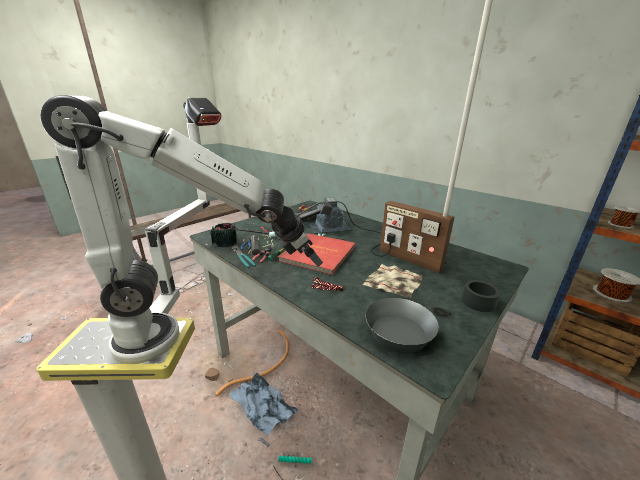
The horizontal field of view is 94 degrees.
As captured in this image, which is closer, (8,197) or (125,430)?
(125,430)

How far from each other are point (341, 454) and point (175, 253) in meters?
2.548

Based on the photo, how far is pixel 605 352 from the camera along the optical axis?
175.0 cm

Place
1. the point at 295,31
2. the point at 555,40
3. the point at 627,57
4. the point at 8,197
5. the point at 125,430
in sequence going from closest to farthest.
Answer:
the point at 125,430 < the point at 627,57 < the point at 555,40 < the point at 295,31 < the point at 8,197

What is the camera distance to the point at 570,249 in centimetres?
202.2

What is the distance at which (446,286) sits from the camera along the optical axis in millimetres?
1196

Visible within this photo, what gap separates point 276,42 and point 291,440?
3641 mm

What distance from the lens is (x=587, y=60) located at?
1.709 metres

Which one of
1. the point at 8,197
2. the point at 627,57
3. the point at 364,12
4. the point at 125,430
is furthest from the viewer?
the point at 8,197

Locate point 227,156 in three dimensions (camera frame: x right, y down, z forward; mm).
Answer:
(-1438, -1298, 4656)

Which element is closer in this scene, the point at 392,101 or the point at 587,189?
the point at 587,189

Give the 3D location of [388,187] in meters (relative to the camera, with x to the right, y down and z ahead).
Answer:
(0.652, -0.499, 2.848)

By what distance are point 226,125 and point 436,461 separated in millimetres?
4502

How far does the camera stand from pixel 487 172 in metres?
2.230

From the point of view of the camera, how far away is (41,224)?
3910 millimetres

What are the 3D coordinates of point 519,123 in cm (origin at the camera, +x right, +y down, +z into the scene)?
(133.9, -78.2, 201.0)

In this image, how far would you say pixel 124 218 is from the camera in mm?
567

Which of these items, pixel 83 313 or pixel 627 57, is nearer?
pixel 627 57

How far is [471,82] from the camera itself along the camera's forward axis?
3.298 feet

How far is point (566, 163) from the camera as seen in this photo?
190.5cm

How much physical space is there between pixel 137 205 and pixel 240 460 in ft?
12.225

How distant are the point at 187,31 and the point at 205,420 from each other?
446.7 centimetres

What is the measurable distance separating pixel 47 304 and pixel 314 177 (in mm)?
2690
